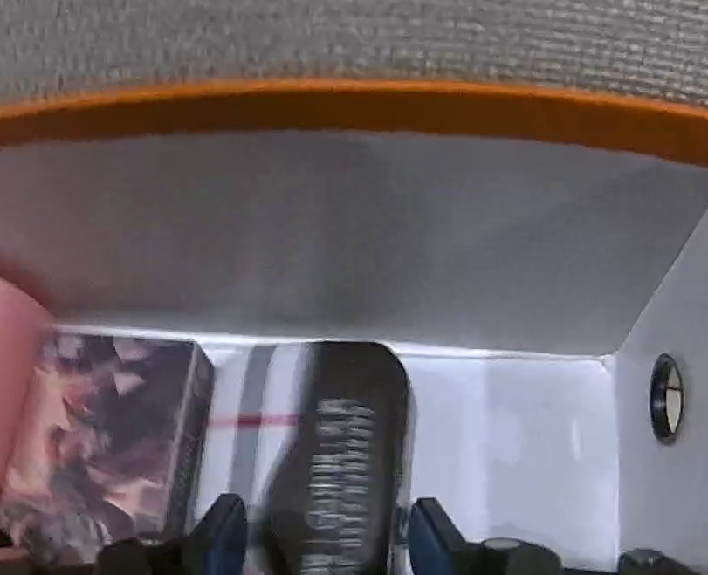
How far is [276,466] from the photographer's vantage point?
15.9 cm

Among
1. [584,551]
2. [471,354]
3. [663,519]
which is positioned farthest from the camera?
[471,354]

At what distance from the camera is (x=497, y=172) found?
0.428 feet

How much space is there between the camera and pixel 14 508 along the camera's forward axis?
0.540ft

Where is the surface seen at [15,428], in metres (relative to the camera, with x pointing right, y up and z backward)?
(-0.103, -0.041, -0.175)

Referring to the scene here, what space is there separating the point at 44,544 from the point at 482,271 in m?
0.14

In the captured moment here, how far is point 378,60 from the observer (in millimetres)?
125

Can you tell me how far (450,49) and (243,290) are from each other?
3.51 inches

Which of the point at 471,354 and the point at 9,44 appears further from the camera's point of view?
the point at 471,354

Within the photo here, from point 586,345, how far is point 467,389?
0.04 meters

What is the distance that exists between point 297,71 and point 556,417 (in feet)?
0.42

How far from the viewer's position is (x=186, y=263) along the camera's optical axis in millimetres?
169

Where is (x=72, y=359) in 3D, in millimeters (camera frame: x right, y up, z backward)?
(-87, -21, -188)

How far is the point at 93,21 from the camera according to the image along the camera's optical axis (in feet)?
0.41

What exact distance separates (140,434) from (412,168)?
0.352 ft

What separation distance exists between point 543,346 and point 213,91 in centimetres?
12.8

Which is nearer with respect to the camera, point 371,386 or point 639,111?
point 639,111

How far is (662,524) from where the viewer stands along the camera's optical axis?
143 mm

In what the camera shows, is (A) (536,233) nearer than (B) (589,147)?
No

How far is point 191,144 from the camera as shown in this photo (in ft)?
0.42

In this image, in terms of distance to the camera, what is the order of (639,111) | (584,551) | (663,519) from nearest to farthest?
(639,111), (663,519), (584,551)

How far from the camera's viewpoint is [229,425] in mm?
174

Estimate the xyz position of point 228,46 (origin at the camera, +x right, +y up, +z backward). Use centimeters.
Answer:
(-2.5, 5.0, -12.6)
